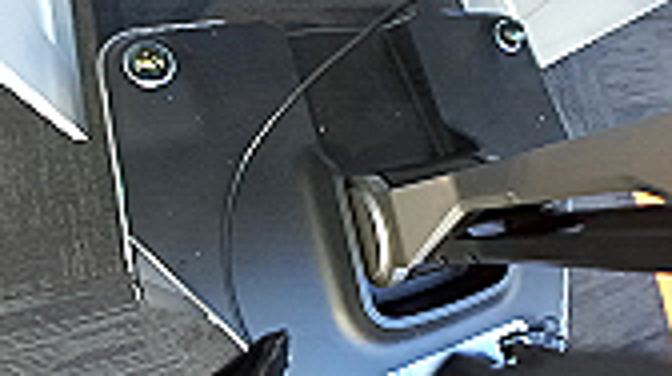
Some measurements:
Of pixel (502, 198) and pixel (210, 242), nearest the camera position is pixel (502, 198).
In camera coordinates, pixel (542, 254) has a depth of 9 inches.
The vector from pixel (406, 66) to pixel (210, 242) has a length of 16 inches.
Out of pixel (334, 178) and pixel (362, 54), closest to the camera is pixel (334, 178).
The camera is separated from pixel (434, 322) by 17 inches.
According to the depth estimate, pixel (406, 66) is 22 inches from the camera.
